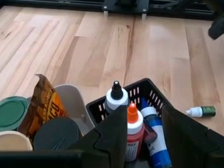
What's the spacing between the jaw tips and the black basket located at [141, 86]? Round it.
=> 21 cm.
